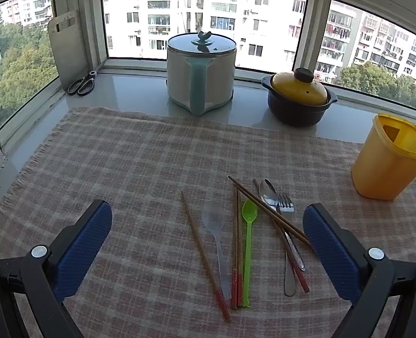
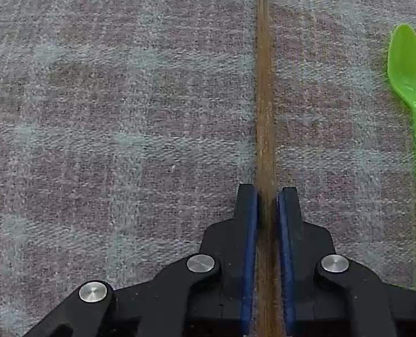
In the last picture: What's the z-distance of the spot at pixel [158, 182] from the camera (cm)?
That's 13.2 centimetres.
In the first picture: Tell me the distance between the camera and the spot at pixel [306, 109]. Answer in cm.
The depth is 46.5 centimetres.
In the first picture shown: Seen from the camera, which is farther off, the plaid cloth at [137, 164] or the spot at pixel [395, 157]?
The plaid cloth at [137, 164] is deeper.
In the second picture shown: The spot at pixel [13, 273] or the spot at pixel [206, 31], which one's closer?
It's the spot at pixel [13, 273].
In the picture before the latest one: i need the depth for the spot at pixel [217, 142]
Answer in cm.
Its depth is about 47.0 centimetres.
